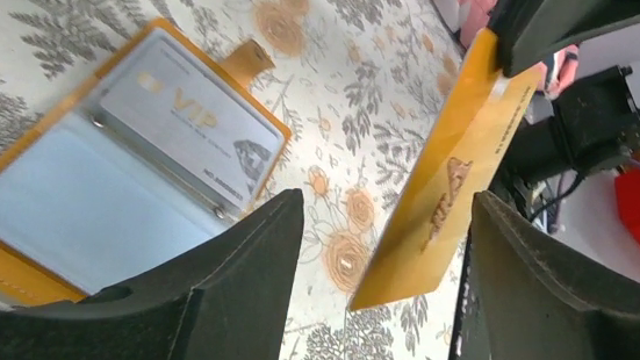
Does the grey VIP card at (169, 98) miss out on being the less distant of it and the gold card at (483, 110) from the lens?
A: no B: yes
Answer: B
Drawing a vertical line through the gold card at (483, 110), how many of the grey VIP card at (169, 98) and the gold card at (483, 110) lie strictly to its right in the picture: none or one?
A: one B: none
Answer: B
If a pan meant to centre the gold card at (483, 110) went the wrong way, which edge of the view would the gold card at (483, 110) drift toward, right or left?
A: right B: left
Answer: A
